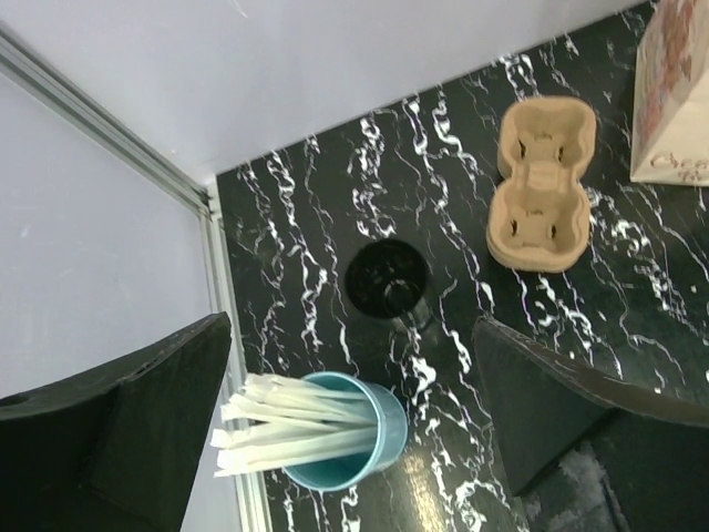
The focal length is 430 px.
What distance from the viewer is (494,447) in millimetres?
493

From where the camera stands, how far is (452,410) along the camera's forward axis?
1.697ft

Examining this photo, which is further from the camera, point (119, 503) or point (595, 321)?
point (595, 321)

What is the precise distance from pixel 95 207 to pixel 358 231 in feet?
1.100

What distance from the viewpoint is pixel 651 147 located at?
48.5cm

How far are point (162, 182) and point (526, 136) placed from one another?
531 mm

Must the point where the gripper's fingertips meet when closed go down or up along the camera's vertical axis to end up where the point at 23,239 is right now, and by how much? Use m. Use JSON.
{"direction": "up", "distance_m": 0.048}

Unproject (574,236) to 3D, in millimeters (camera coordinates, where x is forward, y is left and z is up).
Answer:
(477, -242, 37)

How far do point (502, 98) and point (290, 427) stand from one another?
1.772ft

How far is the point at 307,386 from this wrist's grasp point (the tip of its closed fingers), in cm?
28.4

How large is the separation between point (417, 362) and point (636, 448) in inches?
19.35

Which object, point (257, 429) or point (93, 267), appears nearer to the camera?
point (257, 429)

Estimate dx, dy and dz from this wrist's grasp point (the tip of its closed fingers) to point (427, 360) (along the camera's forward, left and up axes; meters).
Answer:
(0.395, -0.091, -0.095)

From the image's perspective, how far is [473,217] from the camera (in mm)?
588

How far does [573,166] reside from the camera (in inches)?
19.55

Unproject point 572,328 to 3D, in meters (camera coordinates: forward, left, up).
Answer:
(0.511, -0.257, -0.070)

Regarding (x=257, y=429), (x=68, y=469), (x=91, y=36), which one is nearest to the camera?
(x=68, y=469)

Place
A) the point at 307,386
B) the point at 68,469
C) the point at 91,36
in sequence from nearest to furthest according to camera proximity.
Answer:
the point at 68,469
the point at 307,386
the point at 91,36

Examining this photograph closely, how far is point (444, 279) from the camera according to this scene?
57.1 cm

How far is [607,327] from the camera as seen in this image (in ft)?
1.642

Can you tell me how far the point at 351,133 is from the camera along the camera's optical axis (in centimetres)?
68.7

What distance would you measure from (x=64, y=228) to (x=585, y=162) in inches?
22.86

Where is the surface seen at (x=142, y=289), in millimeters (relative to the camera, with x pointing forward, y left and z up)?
(544, 271, -25)

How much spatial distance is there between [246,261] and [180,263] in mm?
97

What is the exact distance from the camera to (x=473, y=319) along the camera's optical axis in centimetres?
54.6

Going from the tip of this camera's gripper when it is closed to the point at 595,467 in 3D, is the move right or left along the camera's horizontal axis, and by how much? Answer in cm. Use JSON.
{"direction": "right", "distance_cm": 4.4}

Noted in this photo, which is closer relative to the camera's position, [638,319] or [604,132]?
[638,319]
